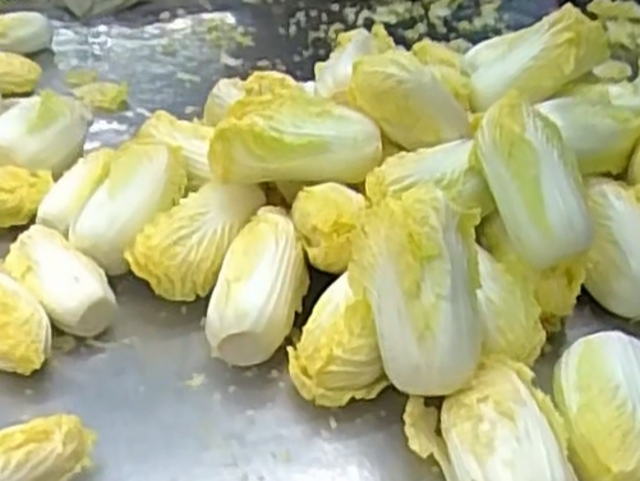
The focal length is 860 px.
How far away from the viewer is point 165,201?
0.73m

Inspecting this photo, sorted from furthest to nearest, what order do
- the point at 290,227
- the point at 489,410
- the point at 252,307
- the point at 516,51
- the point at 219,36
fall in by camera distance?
the point at 219,36 > the point at 516,51 > the point at 290,227 > the point at 252,307 > the point at 489,410

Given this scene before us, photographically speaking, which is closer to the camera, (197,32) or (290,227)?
(290,227)

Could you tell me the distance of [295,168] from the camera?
2.401 ft

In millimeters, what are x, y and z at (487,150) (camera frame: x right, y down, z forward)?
(132, -71, 675)

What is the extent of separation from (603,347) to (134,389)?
35.0 centimetres

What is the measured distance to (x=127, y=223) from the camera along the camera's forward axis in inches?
28.09

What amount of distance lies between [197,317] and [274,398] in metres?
0.10

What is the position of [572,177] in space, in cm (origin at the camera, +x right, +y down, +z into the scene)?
(20.8, -5.2, 69.9)

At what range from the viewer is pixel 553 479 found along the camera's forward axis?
1.698ft

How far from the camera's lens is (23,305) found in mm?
637

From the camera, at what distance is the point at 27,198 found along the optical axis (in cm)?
76.8

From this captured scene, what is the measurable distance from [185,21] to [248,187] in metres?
0.51

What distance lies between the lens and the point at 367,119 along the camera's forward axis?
0.74m

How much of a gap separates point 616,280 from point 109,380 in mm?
419

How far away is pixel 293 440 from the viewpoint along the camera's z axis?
24.02 inches

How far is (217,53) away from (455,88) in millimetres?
401

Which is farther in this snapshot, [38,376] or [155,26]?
[155,26]

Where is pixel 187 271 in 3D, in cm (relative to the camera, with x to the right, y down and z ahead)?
(-10.6, 2.5, 69.0)

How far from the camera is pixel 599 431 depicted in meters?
0.55

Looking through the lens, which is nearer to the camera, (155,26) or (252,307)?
(252,307)

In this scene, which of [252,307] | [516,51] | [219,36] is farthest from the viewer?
[219,36]

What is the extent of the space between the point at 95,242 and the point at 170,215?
2.62 inches
